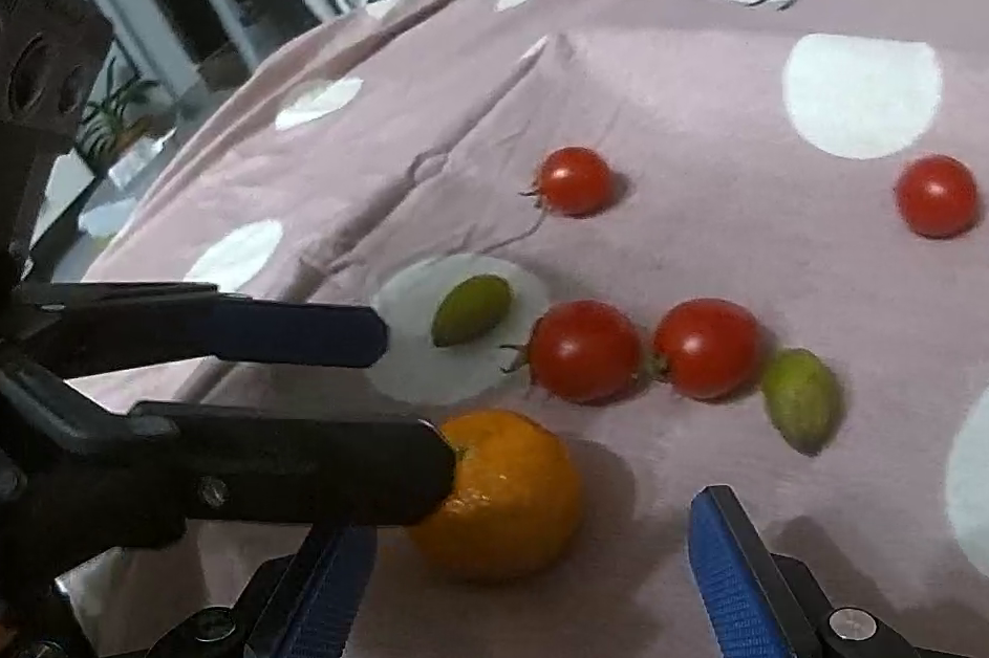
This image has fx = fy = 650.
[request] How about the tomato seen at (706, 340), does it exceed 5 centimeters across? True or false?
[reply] false
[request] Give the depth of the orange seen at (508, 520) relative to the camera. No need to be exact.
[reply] approximately 14 centimeters
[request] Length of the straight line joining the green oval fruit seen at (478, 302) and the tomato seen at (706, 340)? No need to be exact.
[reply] approximately 9 centimeters
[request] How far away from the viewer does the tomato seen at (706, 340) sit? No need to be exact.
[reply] approximately 17 centimeters
